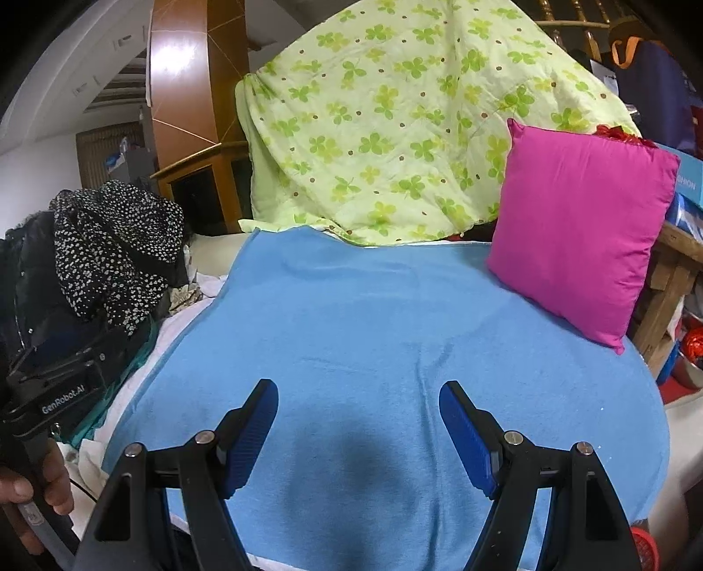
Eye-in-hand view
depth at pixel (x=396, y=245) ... 0.790m
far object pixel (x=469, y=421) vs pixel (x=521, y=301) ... pixel (x=521, y=301)
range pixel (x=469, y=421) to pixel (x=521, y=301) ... 0.490m
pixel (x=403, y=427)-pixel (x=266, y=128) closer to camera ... pixel (x=403, y=427)
